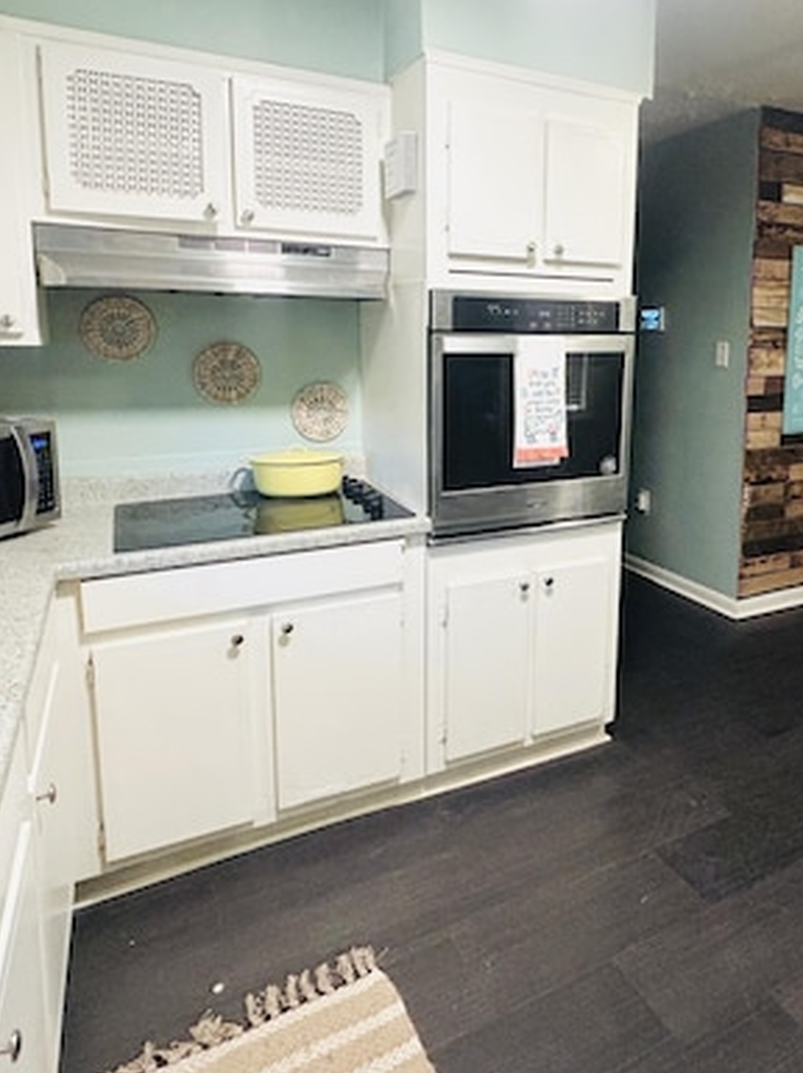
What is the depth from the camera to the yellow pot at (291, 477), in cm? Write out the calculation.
Edges: (249, 471), (345, 471)
Actual size across the line of sight ≈ 28.5 cm
Apparent size = 345 - 249 = 96 px
Focal length ≈ 720 px
Distance from the camera = focal length · actual size / apparent size = 720 · 28.5 / 96 = 213.8 cm
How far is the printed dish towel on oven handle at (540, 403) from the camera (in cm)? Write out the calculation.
Edges: (540, 336), (540, 467)
Actual size across the line of sight ≈ 38.5 cm
Apparent size = 467 - 336 = 131 px
Distance from the camera = focal length · actual size / apparent size = 720 · 38.5 / 131 = 211.6 cm
